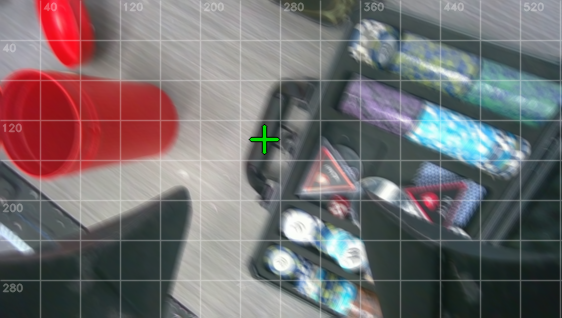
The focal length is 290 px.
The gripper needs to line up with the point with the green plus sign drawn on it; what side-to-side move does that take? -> left by 1.3 cm
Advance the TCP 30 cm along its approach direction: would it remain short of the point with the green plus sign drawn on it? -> no
